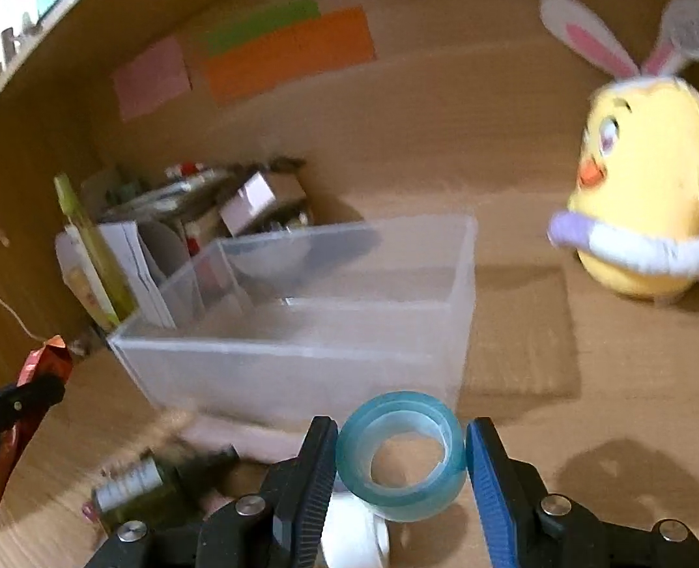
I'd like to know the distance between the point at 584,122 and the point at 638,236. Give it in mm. approx. 185 millimetres
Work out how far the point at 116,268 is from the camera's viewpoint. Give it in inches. approx. 16.9 inches
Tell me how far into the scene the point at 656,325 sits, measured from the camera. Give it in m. approx. 0.236 metres
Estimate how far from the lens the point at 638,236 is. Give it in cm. approx. 20.3 centimetres
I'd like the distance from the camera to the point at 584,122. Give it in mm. approx. 324 millimetres
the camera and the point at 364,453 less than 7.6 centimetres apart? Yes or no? no
